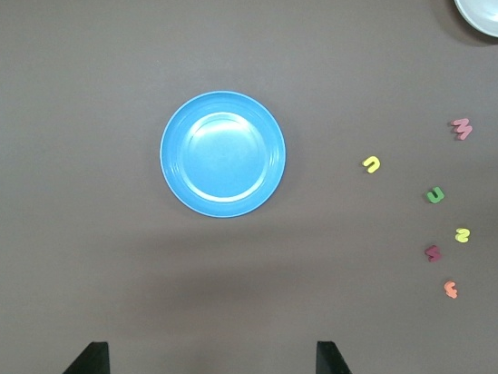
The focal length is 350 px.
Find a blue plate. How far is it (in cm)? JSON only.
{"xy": [221, 144], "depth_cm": 57.1}
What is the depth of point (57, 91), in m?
0.55
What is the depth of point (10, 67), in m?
0.54
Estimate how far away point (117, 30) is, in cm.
53.9
